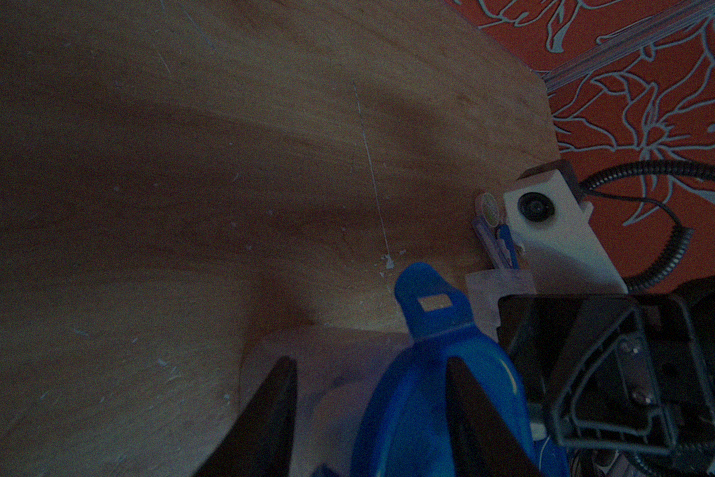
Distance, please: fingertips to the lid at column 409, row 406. 0.5 in
